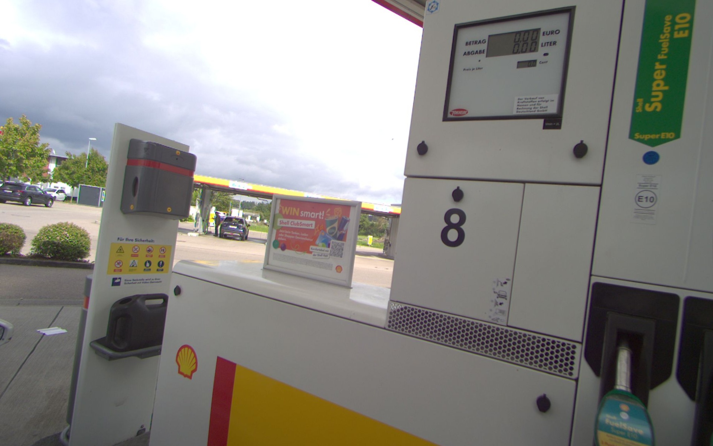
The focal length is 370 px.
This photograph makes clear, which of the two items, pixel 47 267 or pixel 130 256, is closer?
pixel 47 267

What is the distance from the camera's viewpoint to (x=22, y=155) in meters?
32.2

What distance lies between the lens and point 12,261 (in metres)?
7.39

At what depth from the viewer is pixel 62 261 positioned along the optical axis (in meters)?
8.02

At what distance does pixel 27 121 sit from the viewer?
33.1 meters

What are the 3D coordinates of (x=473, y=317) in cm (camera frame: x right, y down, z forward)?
(281, 197, 889)

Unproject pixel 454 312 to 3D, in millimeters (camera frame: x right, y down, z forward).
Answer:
(2434, 1934, 9255)

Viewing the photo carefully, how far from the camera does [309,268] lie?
15727 mm

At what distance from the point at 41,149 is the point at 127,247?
30102 millimetres

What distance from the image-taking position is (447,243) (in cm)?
2633

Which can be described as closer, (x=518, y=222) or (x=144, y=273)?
(x=144, y=273)

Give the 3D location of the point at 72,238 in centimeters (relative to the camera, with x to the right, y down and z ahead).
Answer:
(-626, 12, 804)

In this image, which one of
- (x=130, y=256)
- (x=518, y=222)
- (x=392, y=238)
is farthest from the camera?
(x=392, y=238)

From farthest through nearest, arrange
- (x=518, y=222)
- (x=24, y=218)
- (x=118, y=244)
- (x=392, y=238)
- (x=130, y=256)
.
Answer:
(x=392, y=238) → (x=518, y=222) → (x=24, y=218) → (x=118, y=244) → (x=130, y=256)

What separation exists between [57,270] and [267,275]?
5.56 metres

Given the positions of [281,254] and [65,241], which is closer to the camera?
[65,241]

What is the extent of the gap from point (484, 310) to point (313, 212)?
960cm

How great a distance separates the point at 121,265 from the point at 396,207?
1957cm

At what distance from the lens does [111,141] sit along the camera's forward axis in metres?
1.90

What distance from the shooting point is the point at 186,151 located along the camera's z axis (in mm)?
2223

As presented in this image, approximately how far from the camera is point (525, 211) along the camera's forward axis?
2459 centimetres

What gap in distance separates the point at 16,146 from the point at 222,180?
23533 mm

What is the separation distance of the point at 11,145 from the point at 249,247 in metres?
27.1
